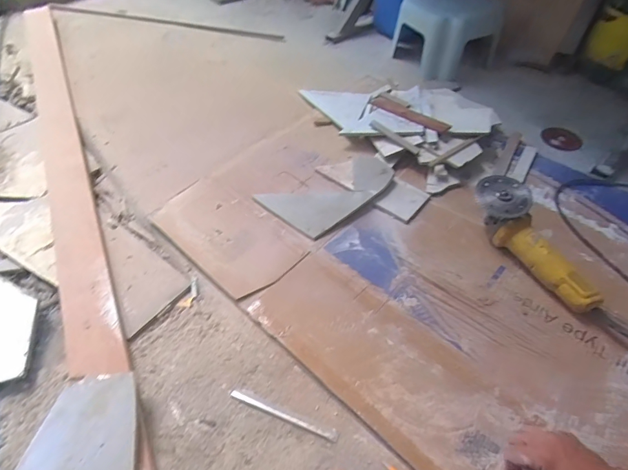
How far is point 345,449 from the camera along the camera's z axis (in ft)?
1.876

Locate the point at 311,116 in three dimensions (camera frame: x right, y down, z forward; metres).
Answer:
(-0.008, -0.310, 1.023)

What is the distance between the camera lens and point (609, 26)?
3.610 ft

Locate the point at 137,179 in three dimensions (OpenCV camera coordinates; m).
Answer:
(-0.419, -0.133, 0.930)

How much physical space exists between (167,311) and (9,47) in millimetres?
1197

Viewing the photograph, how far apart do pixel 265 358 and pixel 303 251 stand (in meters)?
0.217

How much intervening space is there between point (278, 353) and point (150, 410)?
21.6 centimetres

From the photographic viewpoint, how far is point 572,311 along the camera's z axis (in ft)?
2.245

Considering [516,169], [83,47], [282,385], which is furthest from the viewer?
[83,47]

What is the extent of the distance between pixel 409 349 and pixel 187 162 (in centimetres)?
66.6

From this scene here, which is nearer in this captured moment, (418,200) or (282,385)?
(282,385)

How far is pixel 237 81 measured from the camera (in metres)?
1.096

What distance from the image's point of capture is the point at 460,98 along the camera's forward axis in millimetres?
1035

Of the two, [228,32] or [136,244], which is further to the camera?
[228,32]

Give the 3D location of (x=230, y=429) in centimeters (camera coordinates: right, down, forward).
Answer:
(-12.6, 29.5, 59.5)

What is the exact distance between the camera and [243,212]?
82.8 cm

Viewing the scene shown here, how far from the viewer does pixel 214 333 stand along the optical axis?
697mm

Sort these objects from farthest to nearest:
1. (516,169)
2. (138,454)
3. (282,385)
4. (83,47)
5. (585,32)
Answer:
(585,32) → (83,47) → (516,169) → (282,385) → (138,454)

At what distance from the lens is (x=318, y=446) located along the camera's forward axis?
577mm

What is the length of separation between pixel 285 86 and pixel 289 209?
1.594ft

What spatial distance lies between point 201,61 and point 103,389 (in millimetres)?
983

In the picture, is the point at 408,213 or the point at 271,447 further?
the point at 408,213

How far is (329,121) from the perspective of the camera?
1003 millimetres
